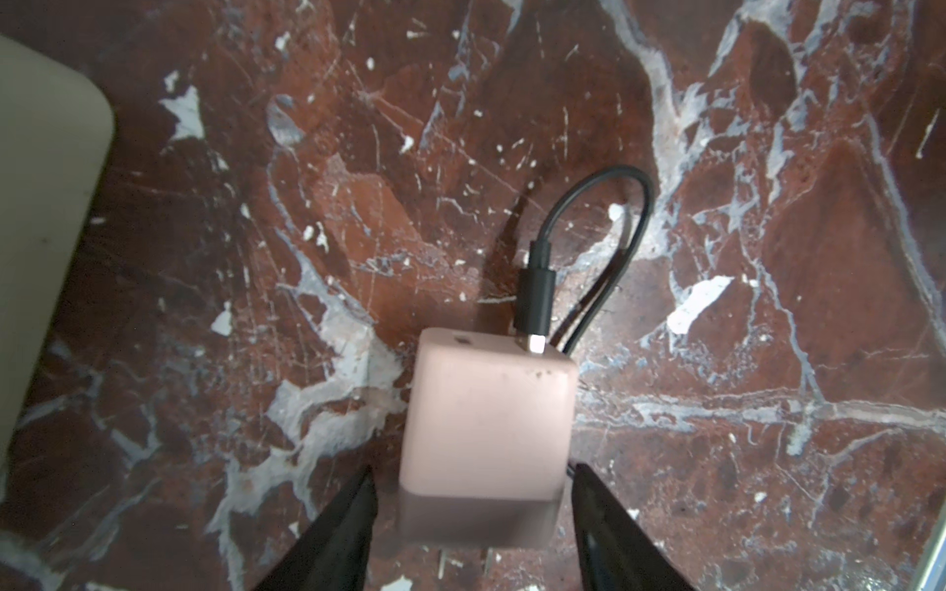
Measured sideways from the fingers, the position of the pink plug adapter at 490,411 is 0.5 cm to the right.
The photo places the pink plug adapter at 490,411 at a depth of 7.9 cm.
